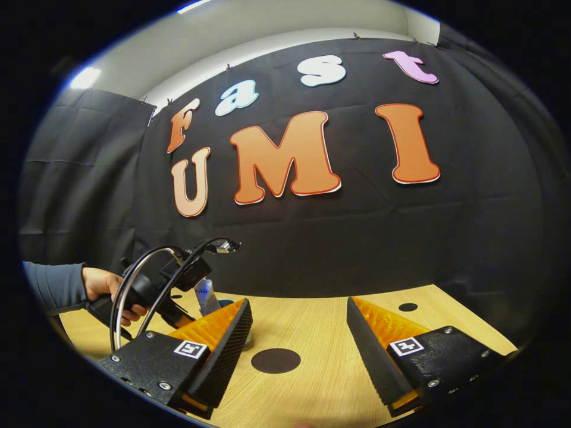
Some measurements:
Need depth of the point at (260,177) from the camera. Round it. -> 61 centimeters
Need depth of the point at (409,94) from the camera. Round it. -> 40 centimeters
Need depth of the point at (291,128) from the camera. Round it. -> 56 centimeters
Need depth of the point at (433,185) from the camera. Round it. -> 41 centimeters
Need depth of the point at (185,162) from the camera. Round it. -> 81 centimeters
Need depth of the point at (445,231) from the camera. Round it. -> 41 centimeters
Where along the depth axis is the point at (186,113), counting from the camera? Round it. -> 82 centimeters
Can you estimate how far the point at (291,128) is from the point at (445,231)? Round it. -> 55 centimeters
